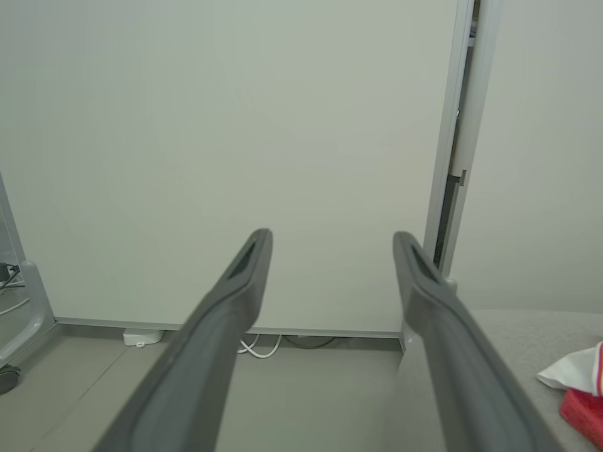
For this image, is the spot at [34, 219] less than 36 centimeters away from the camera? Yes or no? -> no
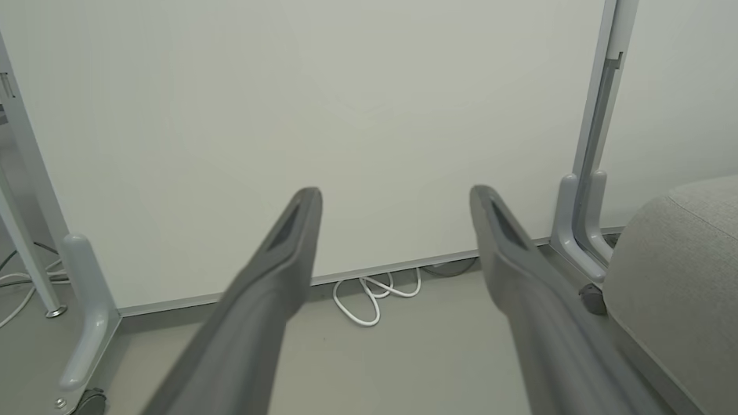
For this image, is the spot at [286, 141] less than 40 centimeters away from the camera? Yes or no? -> no
